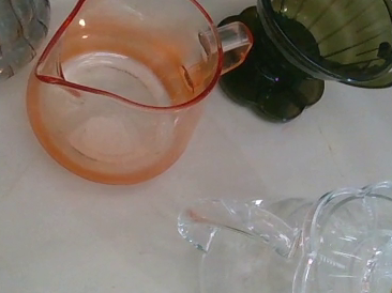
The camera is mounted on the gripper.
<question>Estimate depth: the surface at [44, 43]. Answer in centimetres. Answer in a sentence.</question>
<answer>I'd estimate 26.6 centimeters.</answer>
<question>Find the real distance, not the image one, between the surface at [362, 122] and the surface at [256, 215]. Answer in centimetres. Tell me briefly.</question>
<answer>20.5 centimeters or so.</answer>
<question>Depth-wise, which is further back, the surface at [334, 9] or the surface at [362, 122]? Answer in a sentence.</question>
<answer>The surface at [362, 122] is farther.</answer>
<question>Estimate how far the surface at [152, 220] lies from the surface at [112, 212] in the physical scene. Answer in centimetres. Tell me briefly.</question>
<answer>2.6 centimeters</answer>
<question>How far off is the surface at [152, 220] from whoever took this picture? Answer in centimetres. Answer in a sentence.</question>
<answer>Its depth is about 25.8 centimeters.</answer>
